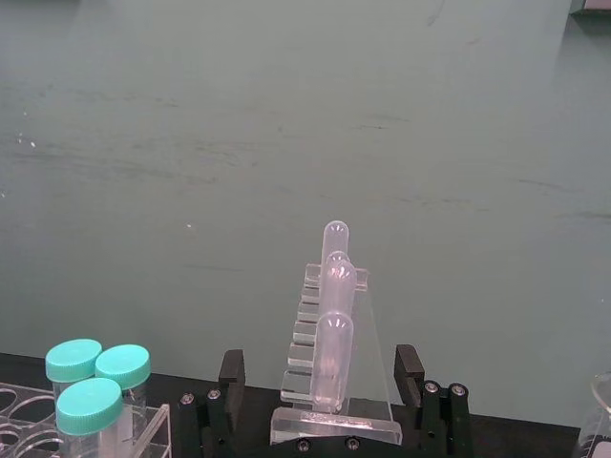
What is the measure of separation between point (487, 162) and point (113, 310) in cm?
82.1

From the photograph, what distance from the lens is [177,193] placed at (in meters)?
0.738

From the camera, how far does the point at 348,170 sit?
0.680 m

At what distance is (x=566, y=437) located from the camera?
1.195ft

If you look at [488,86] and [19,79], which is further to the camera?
[19,79]

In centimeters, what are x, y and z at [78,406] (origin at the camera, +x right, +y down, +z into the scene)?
(-12.8, 10.0, 21.1)

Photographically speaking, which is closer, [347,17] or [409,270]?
[347,17]

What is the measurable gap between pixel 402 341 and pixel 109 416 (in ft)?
2.150

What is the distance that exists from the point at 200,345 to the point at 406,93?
2.202 ft

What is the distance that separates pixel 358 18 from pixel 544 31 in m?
0.295

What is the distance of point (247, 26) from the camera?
2.080 feet

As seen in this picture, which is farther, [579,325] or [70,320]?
[70,320]

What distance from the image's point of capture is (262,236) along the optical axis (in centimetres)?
74.4

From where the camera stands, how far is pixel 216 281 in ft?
2.582

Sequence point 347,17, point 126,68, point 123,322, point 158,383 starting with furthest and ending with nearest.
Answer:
1. point 123,322
2. point 126,68
3. point 347,17
4. point 158,383

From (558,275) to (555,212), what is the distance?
12.1 centimetres

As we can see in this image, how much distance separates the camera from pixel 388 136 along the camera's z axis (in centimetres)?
65.3

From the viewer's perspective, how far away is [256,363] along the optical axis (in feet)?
2.759

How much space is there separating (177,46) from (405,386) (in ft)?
2.275

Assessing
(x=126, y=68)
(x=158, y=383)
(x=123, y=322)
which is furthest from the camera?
(x=123, y=322)

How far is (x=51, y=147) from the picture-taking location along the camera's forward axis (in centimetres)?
73.8

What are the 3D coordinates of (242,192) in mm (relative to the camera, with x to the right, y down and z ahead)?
(-117, -73, 721)

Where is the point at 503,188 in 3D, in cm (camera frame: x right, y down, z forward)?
(34.5, -7.2, 64.7)
